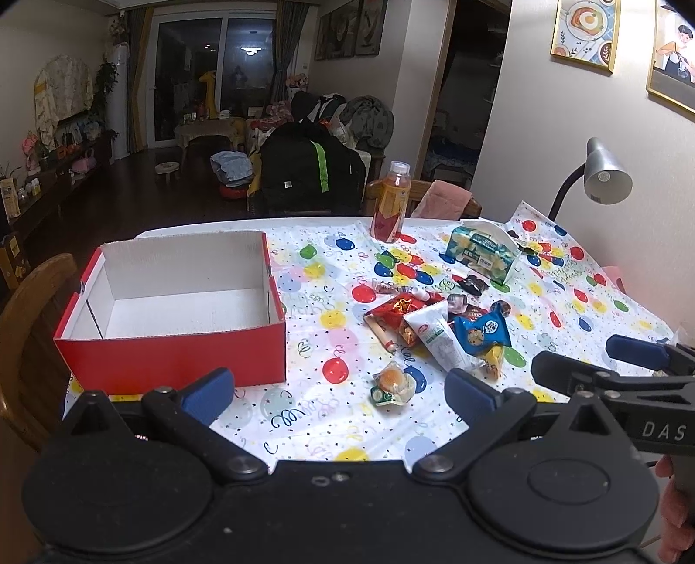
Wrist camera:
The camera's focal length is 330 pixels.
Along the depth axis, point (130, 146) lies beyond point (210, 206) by 1.21m.
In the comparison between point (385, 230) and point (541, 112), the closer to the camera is point (385, 230).
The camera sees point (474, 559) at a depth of 0.03m.
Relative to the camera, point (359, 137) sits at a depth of 2.17m.
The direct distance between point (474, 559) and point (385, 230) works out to 0.73m.
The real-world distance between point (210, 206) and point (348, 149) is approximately 1.23m.
